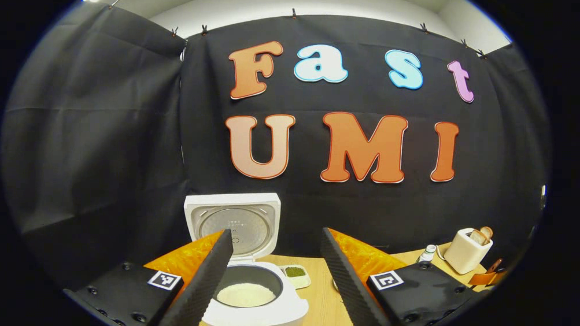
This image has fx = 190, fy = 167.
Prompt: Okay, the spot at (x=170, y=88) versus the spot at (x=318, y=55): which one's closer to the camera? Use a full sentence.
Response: Depth-wise, of the spot at (x=170, y=88) and the spot at (x=318, y=55), the nearer is the spot at (x=318, y=55).

